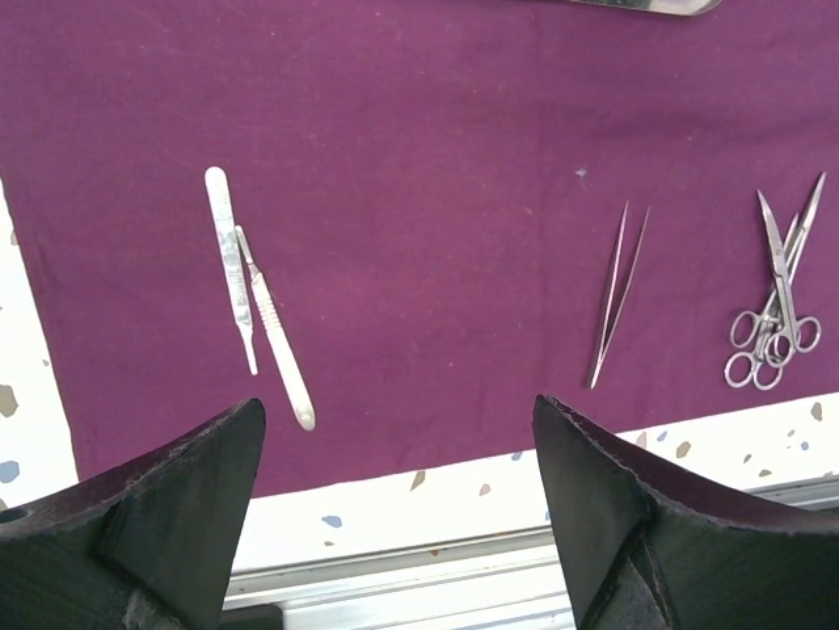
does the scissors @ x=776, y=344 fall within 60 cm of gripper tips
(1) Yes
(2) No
(1)
